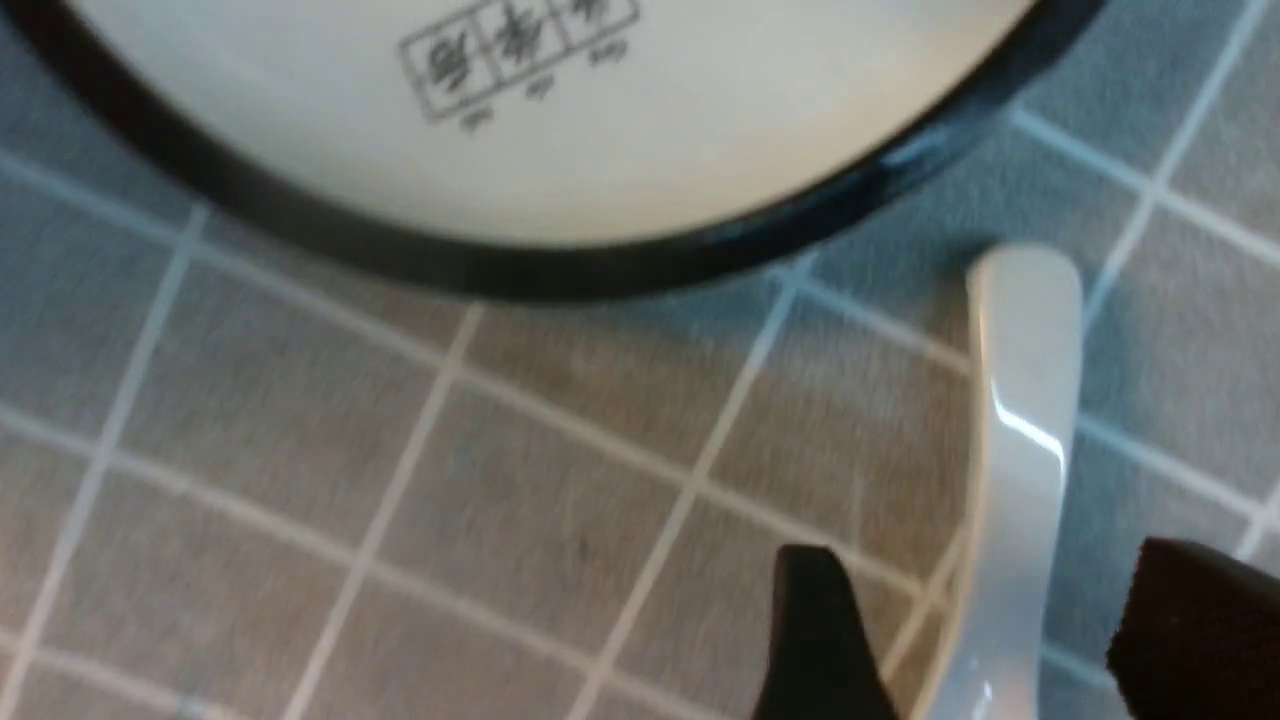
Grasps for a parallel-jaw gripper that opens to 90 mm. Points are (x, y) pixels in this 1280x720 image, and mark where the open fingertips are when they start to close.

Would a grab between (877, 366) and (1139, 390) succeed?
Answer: Yes

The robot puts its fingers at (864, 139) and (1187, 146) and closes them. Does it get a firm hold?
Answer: No

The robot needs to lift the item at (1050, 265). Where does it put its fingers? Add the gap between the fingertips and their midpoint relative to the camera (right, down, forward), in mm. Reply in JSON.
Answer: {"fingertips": [[900, 423], [1134, 404]], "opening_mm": 40, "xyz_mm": [62, 6, 157]}

